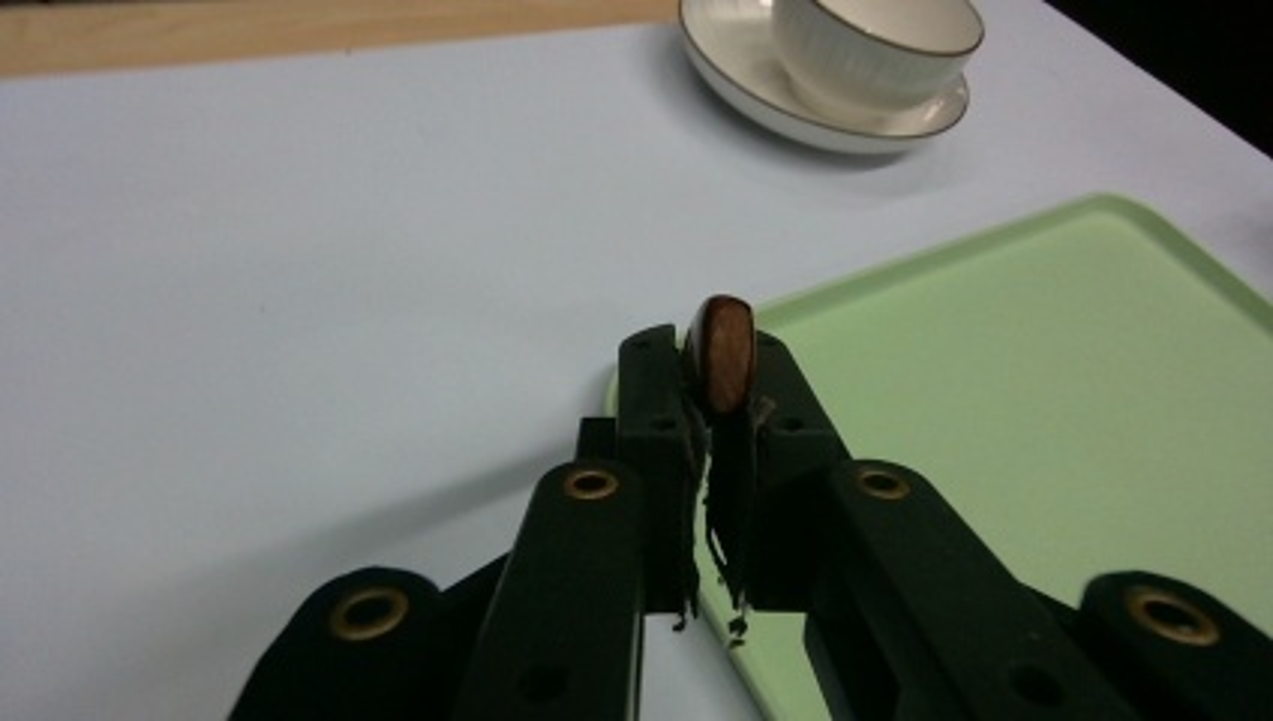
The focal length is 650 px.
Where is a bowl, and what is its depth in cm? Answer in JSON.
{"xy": [872, 52], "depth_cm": 31.9}
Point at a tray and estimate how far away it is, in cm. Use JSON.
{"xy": [1040, 362], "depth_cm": 30.4}
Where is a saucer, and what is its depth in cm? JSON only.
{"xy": [890, 127], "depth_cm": 36.0}
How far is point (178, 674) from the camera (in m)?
0.169
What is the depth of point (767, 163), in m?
0.355
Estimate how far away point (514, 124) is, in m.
0.329
